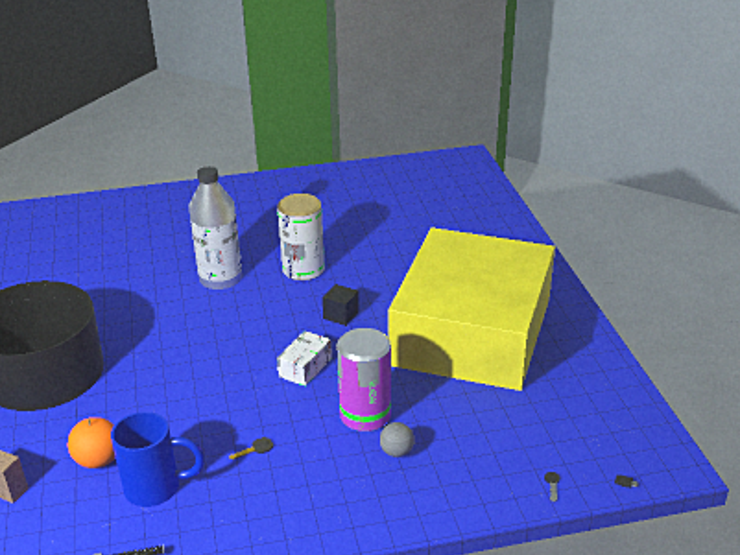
- Which of the mug @ (150,465) and the box @ (471,308) is at the front, depth-wise?
- The mug.
- What's the camera-distance offset of the pot @ (15,330) beyond the surface at (617,476)? In feet, please.
- 0.7 feet.
- Estimate, in the real 3D scene, the distance from the pot @ (15,330) to the surface at (198,301). In feet, please.
- 0.9 feet.
- Tell me the distance from the viewpoint to the surface at (537,377). In feet, please.
- 4.4 feet.
- How far back from the lens is the cube @ (340,305)? In feet, please.
- 4.7 feet.
